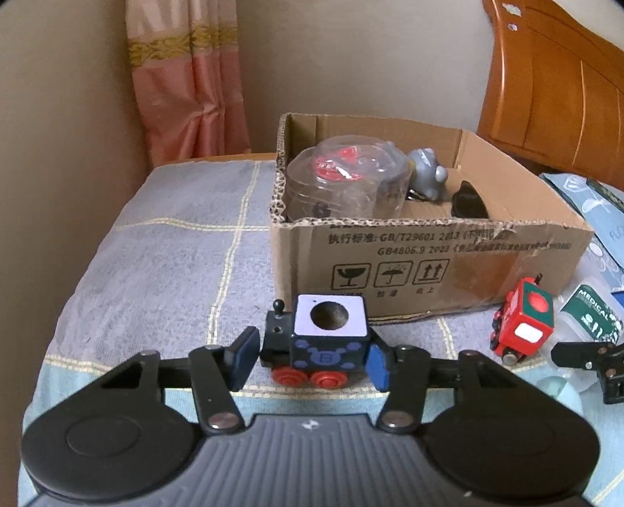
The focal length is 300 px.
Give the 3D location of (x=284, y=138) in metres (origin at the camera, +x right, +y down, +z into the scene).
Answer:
(-0.024, -0.102, 0.248)

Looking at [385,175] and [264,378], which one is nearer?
[264,378]

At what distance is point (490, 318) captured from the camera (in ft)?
0.625

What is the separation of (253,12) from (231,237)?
77.4cm

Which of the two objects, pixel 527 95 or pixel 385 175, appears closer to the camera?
pixel 385 175

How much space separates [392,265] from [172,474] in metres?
0.138

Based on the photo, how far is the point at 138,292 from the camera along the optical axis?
19.2 cm

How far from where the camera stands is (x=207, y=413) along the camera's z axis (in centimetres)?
6.0

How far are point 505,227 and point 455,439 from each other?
0.453 feet

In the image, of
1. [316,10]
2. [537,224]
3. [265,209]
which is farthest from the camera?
[316,10]

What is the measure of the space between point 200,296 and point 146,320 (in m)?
0.043

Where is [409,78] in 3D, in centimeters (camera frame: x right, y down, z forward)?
(29.0, -52.9, 74.4)

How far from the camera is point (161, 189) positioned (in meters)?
0.308

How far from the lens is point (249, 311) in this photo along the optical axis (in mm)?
190

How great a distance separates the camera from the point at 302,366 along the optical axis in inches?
5.14

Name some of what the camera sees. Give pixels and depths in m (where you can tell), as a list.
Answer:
- dark blue toy train [320,342]: 0.121 m
- cardboard box [425,258]: 0.152 m
- pink curtain [186,76]: 0.463 m
- wooden headboard [553,95]

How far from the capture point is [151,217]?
0.262 m

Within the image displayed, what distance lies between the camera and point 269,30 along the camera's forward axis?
660 mm
